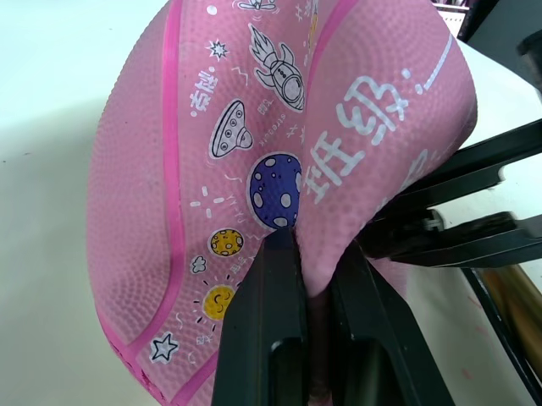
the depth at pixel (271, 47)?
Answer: 4.2in
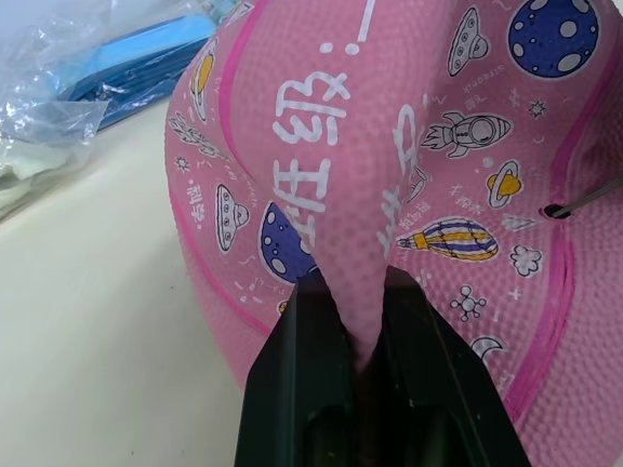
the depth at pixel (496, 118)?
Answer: 5.8in
